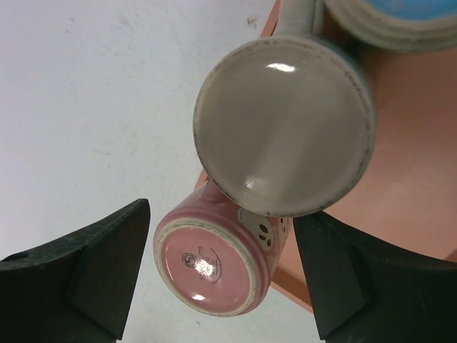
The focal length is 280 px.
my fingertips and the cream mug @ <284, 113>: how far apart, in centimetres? 6.3 centimetres
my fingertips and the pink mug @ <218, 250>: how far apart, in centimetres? 3.9 centimetres
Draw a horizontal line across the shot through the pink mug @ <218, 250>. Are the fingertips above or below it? above
